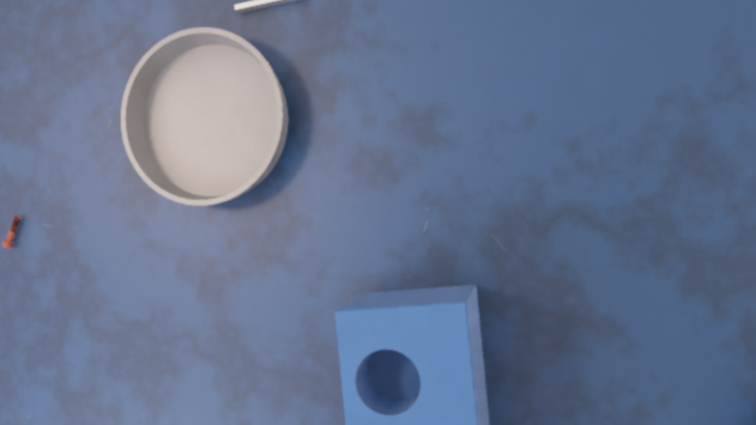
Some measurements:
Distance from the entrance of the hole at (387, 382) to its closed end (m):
0.02
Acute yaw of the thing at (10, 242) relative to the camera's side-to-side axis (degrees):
66
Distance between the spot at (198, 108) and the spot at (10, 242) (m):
0.12
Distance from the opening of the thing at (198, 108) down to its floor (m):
0.01
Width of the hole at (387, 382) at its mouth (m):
0.02
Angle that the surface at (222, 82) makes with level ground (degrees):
0
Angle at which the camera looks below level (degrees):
77
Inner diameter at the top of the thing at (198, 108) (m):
0.07
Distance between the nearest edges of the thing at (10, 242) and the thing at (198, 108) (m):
0.08
